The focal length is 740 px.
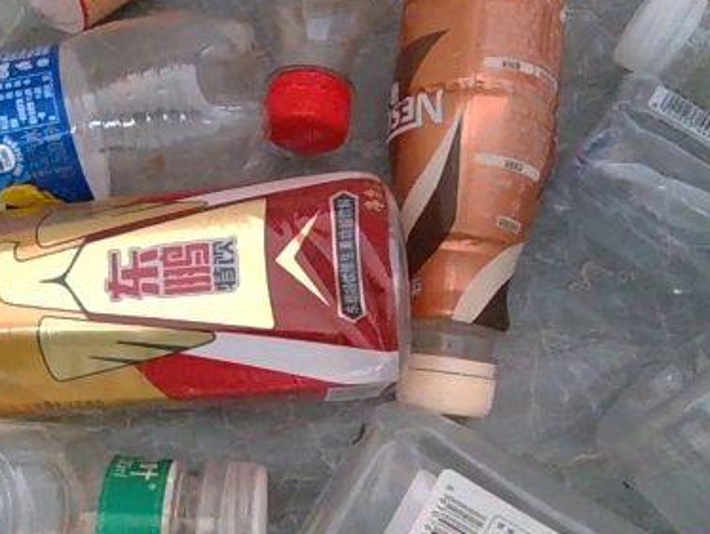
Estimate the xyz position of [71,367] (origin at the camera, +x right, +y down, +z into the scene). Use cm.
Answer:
(-8.1, 2.9, 20.5)

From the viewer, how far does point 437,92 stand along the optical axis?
24.7cm

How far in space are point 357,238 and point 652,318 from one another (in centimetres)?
13.3

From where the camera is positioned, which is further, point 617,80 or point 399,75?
point 617,80

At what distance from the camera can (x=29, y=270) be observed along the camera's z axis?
204 millimetres

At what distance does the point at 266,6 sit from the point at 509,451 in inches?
7.31

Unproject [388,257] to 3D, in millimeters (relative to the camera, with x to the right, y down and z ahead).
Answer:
(9, -3, 214)

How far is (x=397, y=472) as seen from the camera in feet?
0.68

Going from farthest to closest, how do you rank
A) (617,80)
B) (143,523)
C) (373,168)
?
(617,80) > (373,168) > (143,523)

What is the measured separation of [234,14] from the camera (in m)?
0.31

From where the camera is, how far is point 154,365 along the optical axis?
20.7 cm

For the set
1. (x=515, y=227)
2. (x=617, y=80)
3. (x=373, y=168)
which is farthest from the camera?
(x=617, y=80)

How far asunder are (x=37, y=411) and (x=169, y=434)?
0.173 ft

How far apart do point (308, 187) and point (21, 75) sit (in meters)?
0.10

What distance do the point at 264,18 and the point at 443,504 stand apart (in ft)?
0.66

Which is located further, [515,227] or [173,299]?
[515,227]

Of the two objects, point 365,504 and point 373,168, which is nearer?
point 365,504

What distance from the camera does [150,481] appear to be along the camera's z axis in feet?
0.69

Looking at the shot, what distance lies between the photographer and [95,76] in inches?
9.19

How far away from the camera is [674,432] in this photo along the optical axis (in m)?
0.22

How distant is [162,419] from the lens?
0.846 feet

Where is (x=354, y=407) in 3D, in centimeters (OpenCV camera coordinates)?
(-0.1, 5.0, 26.4)

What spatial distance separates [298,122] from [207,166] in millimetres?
34
